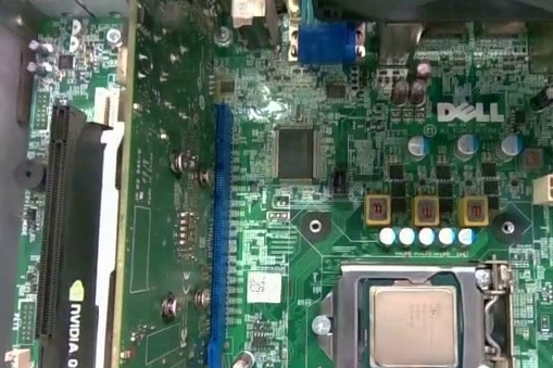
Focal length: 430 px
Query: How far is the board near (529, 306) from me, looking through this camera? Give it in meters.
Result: 0.164
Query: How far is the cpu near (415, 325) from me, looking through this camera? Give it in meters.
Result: 0.159
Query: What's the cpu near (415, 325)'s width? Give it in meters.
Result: 0.032
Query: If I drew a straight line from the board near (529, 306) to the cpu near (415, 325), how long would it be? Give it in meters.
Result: 0.046
